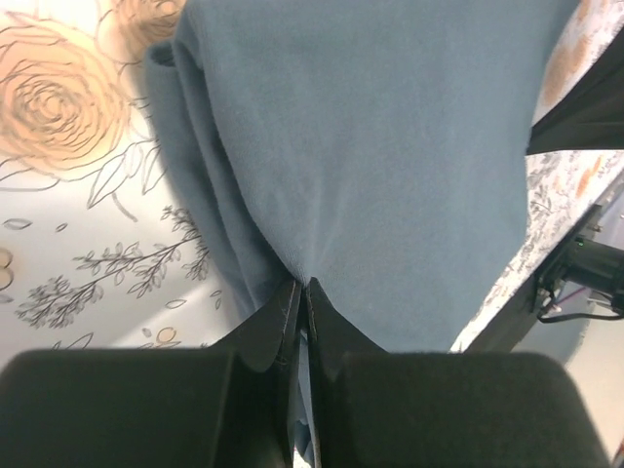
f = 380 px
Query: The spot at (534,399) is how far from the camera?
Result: 3.0 centimeters
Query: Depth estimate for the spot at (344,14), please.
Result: 14.9 centimeters
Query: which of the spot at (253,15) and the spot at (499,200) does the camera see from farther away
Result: the spot at (499,200)
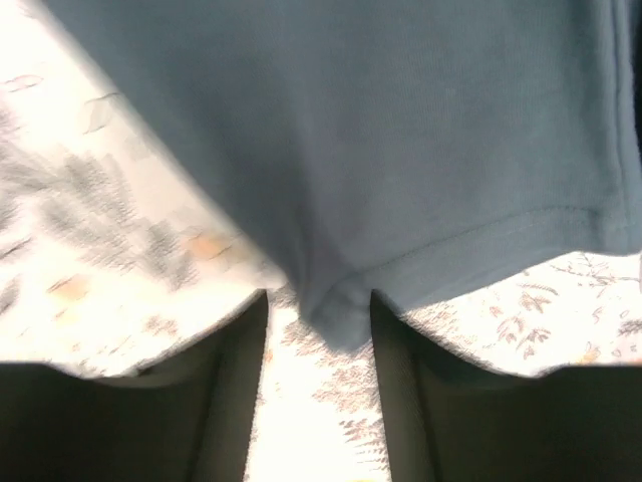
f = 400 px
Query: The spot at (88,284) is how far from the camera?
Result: 15.3 centimeters
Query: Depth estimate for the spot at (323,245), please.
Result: 14.9 centimeters
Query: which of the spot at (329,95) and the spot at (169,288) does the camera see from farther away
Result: the spot at (169,288)
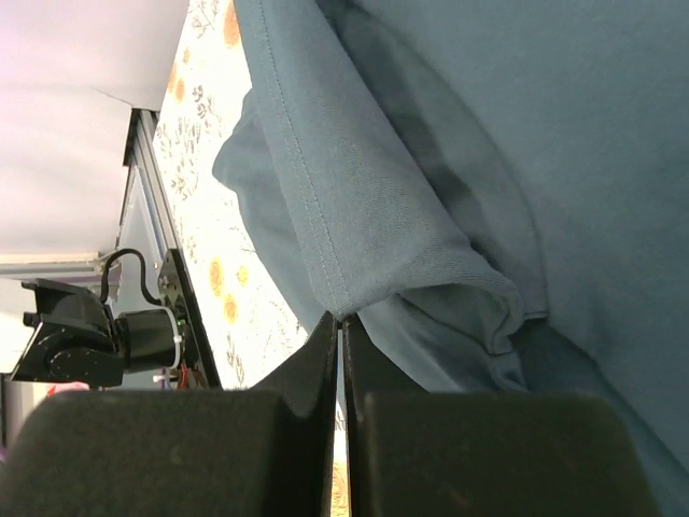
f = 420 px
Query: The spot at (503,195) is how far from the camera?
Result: 16.0 centimeters
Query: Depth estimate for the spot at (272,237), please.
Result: 25.8 centimeters
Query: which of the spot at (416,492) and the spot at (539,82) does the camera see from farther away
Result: the spot at (539,82)
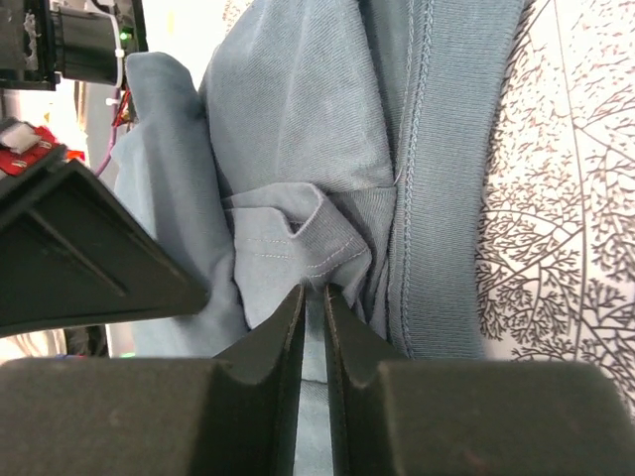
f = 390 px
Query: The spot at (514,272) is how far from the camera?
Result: 9.8 centimeters
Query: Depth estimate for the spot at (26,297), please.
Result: 13.4 centimeters
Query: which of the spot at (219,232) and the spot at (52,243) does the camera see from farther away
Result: the spot at (219,232)
